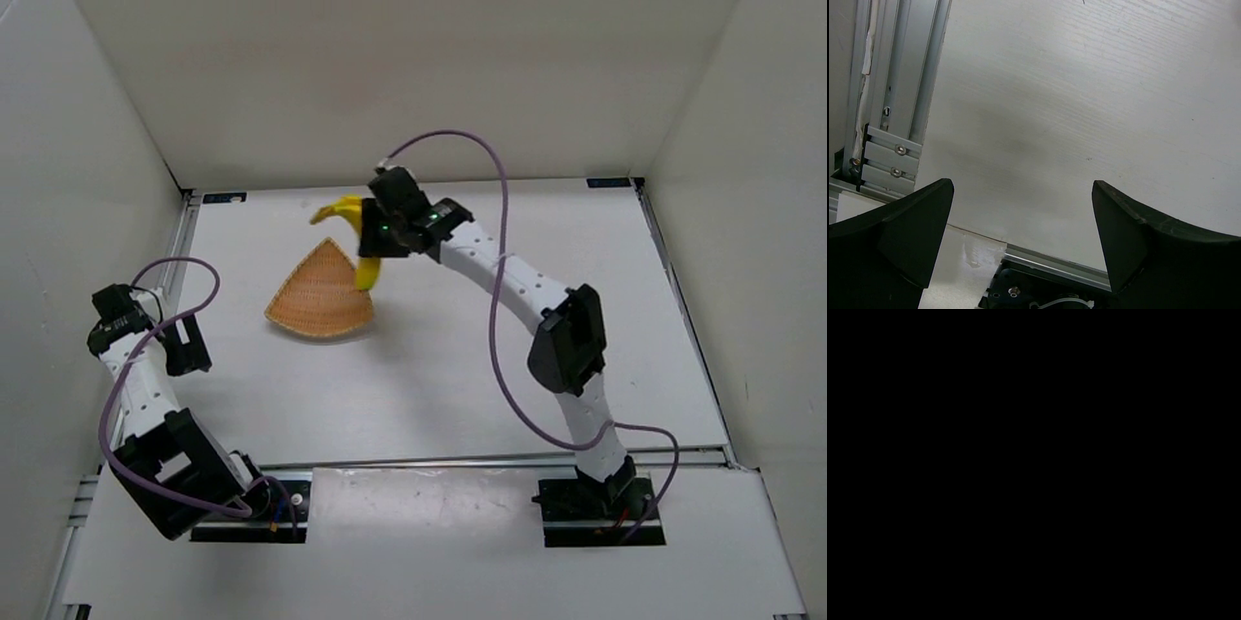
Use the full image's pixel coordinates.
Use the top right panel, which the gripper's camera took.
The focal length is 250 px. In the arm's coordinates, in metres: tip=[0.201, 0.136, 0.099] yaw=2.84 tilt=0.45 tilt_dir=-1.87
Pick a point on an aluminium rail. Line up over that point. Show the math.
Aluminium rail: pixel (900, 97)
Spot straight below the gripper: (1025, 132)
Offset right in the picture ≈ -0.120 m
Offset up in the picture ≈ 0.030 m
Picture right, in the arm's axes = (cos(yaw), sin(yaw)) = (cos(2.84), sin(2.84)) = (-0.955, 0.297)
Picture up, in the arm's axes = (-sin(yaw), cos(yaw)) = (-0.297, -0.955)
Move = offset right · picture right + offset up · picture up = -0.120 · (-0.955, 0.297) + 0.030 · (-0.297, -0.955) = (0.106, -0.064) m
New position = tip + move = (0.201, 0.136) + (0.106, -0.064) = (0.307, 0.072) m
Length of the move = √(0.106² + (-0.064)²) = 0.124 m
Lined up before moving (within 0.02 m)? 0.124 ≥ 0.02, so no
